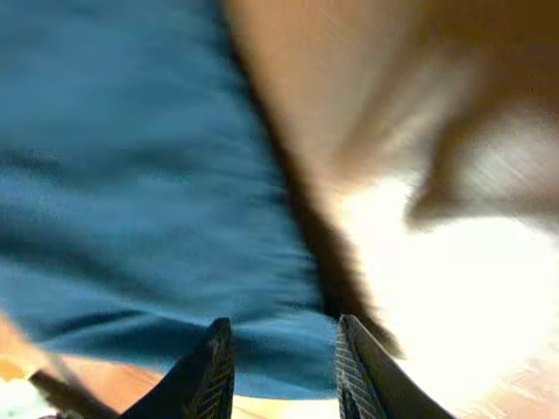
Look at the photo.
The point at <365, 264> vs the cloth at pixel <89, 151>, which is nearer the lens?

The point at <365, 264>.

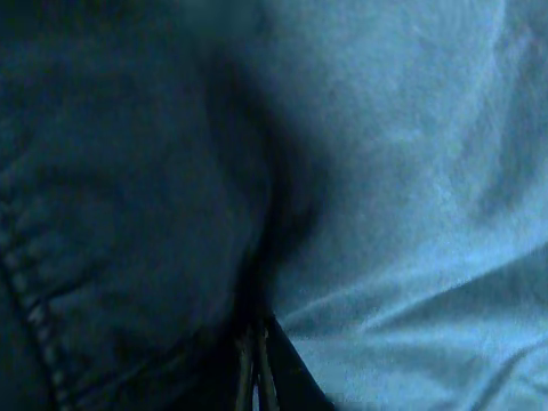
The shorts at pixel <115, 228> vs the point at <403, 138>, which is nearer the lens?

The shorts at pixel <115, 228>.

